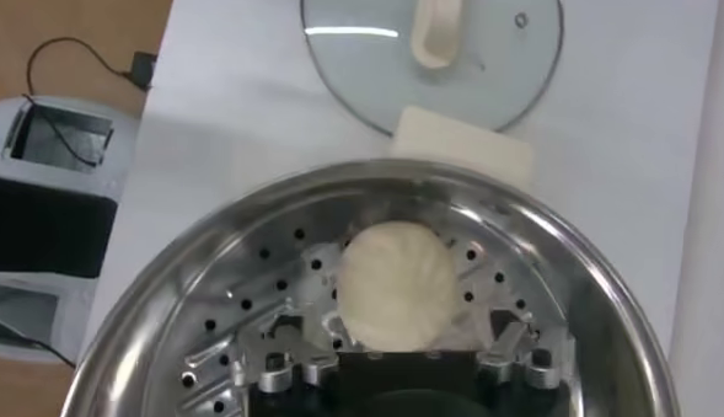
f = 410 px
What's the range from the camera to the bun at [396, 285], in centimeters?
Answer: The bun at [396, 285] sits about 22cm away.
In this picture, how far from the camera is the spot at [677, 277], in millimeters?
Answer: Roughly 428mm.
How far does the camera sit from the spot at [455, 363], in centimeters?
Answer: Looks like 15cm.
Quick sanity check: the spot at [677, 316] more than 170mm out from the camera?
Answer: yes
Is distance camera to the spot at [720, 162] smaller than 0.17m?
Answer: no
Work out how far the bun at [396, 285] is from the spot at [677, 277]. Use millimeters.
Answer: The distance is about 389mm.
